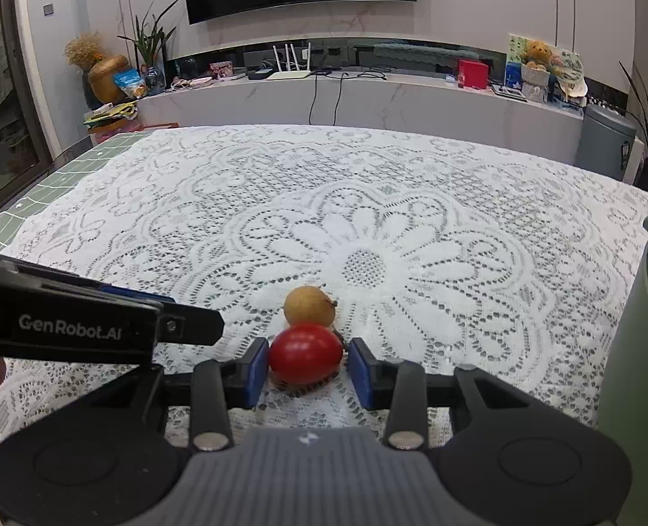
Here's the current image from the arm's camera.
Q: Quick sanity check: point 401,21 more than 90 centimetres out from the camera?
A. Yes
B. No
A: A
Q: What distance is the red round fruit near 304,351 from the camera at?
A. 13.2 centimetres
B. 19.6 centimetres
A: A
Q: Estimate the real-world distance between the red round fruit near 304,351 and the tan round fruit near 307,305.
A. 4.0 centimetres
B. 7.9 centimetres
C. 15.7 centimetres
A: A
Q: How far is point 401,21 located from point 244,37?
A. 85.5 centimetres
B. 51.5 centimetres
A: A
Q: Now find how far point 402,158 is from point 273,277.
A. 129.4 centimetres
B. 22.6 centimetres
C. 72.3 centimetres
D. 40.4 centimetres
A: B
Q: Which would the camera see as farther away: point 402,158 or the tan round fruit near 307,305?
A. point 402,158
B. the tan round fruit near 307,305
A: A
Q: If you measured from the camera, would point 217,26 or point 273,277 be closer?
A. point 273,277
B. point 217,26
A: A
